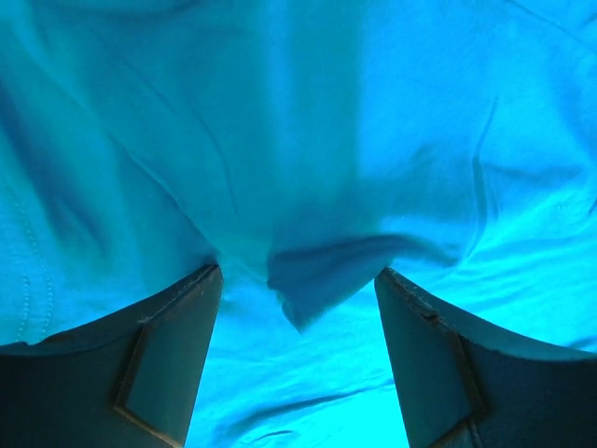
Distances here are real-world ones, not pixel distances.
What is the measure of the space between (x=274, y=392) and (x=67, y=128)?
0.15 metres

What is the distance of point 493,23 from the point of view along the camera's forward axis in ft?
0.39

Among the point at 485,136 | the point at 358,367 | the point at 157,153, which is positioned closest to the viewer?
the point at 157,153

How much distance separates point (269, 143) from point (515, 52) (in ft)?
0.30

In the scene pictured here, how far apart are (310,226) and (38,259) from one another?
0.10m

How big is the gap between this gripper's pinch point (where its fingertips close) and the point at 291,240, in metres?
0.01

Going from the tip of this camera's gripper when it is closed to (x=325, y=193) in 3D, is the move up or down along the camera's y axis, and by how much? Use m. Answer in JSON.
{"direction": "up", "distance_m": 0.032}

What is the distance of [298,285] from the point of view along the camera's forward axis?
153mm

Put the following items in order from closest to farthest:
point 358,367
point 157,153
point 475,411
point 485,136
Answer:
point 475,411, point 157,153, point 485,136, point 358,367

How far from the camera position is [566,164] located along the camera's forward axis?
0.15 meters

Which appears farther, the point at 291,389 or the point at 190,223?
the point at 291,389

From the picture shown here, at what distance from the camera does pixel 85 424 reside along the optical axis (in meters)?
0.07

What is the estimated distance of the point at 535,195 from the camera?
0.495ft

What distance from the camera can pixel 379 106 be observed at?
12.6cm

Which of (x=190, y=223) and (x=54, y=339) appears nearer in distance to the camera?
(x=54, y=339)

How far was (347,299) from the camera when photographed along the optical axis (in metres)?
0.17

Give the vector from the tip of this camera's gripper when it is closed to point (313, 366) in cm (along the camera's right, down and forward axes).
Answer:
(0.9, 5.0, 3.2)

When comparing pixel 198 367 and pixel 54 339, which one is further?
pixel 198 367

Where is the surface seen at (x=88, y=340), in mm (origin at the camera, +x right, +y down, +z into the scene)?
(-41, 22, 70)

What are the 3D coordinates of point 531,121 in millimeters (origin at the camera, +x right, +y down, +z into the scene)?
(90, -41, 141)

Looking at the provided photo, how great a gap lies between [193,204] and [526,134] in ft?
0.43

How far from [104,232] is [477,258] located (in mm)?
156

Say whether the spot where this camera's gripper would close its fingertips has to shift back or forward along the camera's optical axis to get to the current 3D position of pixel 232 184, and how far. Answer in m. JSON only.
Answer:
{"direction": "back", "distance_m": 0.020}

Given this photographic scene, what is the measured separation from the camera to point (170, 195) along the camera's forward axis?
128 millimetres

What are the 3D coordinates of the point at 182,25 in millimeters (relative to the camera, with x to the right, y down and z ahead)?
(-33, -57, 102)

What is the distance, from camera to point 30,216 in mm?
120

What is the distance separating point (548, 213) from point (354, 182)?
0.09 m
